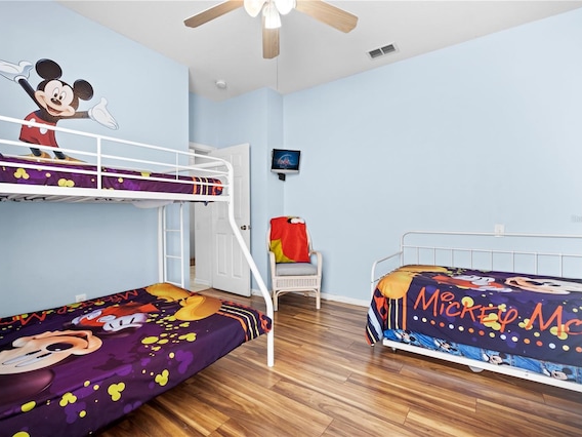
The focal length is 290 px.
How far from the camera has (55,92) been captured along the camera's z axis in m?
2.16

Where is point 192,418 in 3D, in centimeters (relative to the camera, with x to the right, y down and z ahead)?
(-52, 105, 151)

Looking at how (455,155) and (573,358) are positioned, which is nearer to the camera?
(573,358)

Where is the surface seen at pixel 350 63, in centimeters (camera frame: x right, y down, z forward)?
(63, -165, 311)

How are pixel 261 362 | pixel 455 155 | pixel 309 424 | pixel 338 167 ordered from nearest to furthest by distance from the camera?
pixel 309 424
pixel 261 362
pixel 455 155
pixel 338 167

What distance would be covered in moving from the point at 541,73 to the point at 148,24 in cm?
335

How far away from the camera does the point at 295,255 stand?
3.52m

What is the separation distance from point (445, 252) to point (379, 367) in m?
1.45

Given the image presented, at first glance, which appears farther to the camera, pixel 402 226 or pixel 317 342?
pixel 402 226

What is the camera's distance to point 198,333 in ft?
5.24

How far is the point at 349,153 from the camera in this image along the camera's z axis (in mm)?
3435

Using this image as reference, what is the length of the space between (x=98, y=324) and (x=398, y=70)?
3.49 m

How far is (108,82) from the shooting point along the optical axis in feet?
8.16

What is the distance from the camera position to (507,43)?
2.62 m

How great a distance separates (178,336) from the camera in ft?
5.07

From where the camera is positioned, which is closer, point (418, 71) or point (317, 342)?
point (317, 342)

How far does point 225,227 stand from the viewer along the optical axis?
12.7ft

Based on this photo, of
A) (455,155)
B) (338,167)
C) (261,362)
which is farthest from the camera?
(338,167)

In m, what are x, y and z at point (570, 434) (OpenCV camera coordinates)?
(1.34, 1.04, 1.45)

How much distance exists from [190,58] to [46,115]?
57.3 inches

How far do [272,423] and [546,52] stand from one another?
11.3 feet

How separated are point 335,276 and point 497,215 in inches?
67.9

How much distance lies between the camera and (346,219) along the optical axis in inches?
136
